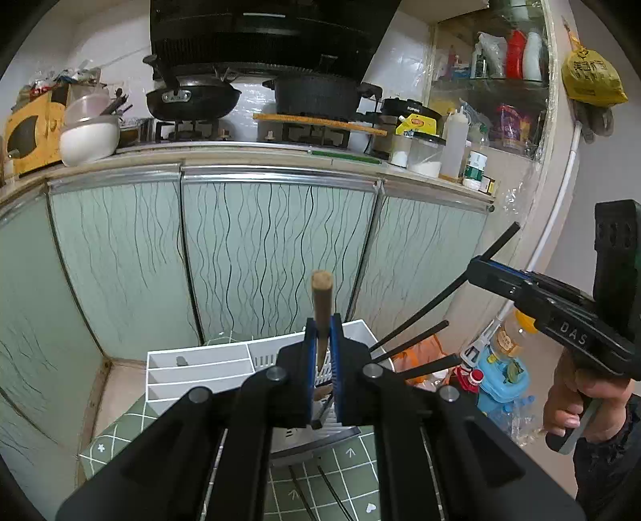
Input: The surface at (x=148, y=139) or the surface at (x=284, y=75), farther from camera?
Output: surface at (x=148, y=139)
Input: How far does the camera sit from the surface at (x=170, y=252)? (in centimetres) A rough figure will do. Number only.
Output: 52
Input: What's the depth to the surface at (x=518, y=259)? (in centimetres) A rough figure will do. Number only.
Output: 58
